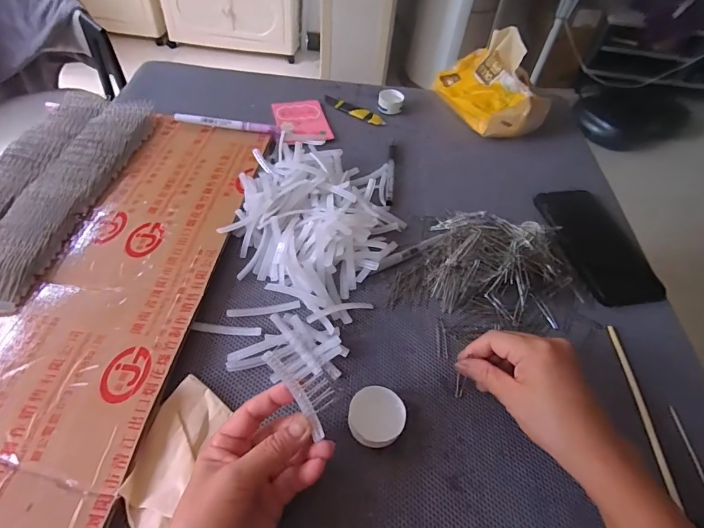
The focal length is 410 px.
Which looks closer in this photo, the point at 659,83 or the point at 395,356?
the point at 395,356

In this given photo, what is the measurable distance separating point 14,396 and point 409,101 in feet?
2.01

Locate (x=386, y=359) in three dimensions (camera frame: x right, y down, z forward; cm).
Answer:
(3.1, 8.6, 36.7)

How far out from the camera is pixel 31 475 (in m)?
0.28

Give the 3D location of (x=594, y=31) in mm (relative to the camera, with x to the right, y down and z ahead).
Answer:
(1258, -1210, 2127)

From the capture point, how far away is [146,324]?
1.161ft

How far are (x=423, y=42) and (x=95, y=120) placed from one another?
192.8 centimetres

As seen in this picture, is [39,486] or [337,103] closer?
[39,486]

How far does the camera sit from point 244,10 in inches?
81.77

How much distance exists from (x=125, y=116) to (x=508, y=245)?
0.49 metres

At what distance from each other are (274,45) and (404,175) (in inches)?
78.19

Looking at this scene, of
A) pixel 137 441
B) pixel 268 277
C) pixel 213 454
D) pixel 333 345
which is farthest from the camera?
pixel 268 277

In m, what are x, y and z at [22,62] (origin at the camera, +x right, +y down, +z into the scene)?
(-0.855, -0.523, 1.063)

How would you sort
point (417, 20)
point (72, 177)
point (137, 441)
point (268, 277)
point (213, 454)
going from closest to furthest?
point (213, 454) < point (137, 441) < point (268, 277) < point (72, 177) < point (417, 20)

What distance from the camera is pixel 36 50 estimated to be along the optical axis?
3.403 ft

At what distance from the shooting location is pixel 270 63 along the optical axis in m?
2.17

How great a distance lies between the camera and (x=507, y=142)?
59.0 cm

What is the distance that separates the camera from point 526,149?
1.911ft

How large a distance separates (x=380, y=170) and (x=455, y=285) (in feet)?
0.63

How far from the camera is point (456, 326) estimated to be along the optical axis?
1.289 feet

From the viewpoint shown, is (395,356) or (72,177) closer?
(395,356)

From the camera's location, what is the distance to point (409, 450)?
1.048ft

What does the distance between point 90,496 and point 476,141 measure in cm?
57.5
